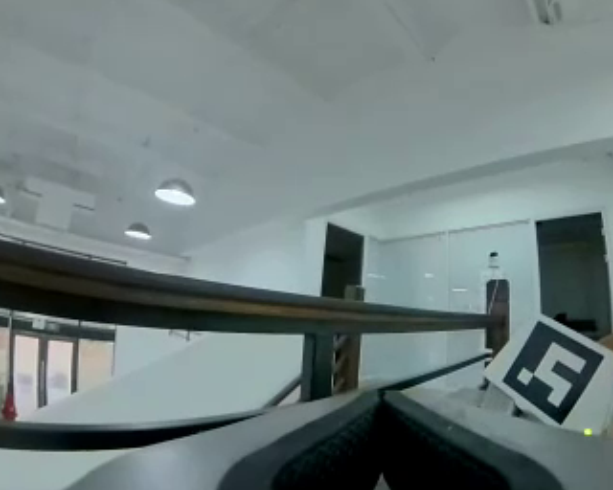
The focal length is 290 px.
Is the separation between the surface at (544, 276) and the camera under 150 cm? no
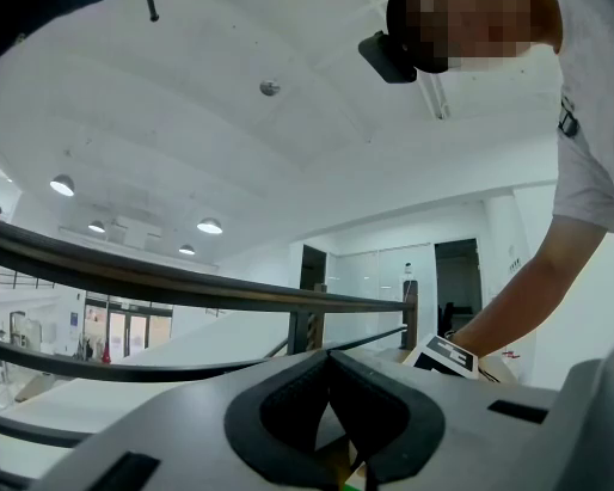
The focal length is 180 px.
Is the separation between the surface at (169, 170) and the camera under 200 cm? no
